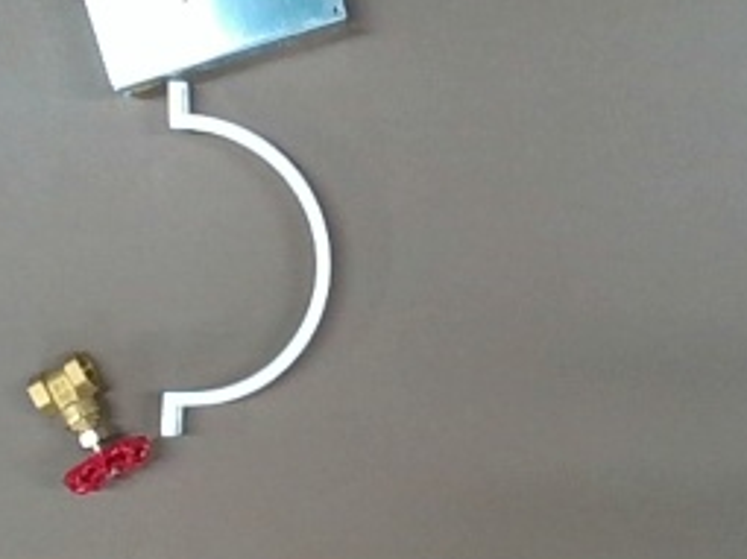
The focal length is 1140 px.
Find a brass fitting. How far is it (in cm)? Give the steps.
Location: (68, 393)
Edges: (54, 369), (101, 443)
Size in pixels = √((101 - 54)² + (443 - 369)²) = 88 px
Actual size ≈ 5.0 cm
Depth = focal length × actual size / size in pixels = 1140 × 5.0 / 88 = 64.8 cm
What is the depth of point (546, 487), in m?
0.662
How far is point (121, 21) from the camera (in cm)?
59.6
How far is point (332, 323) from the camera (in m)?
0.653
